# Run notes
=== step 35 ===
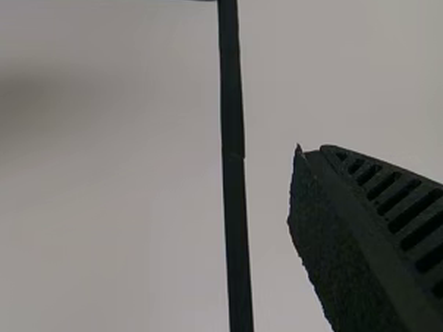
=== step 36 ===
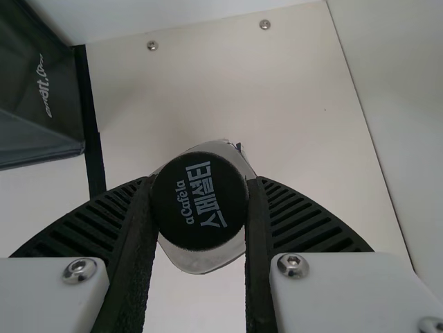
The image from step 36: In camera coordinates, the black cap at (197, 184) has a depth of 10.2 centimetres.
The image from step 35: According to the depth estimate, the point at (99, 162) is 45.4 centimetres from the camera.
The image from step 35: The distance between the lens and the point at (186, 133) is 48.0 centimetres.
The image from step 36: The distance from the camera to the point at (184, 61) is 32.6 centimetres.
